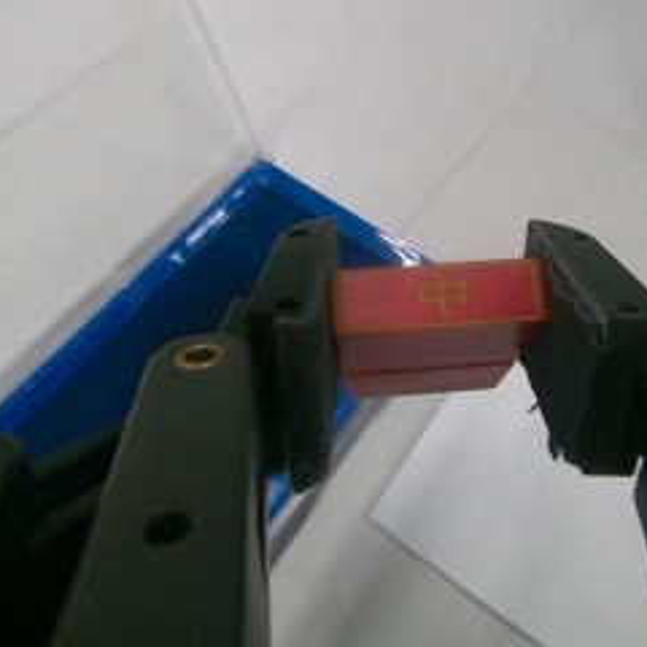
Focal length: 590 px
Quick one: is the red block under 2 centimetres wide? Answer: no
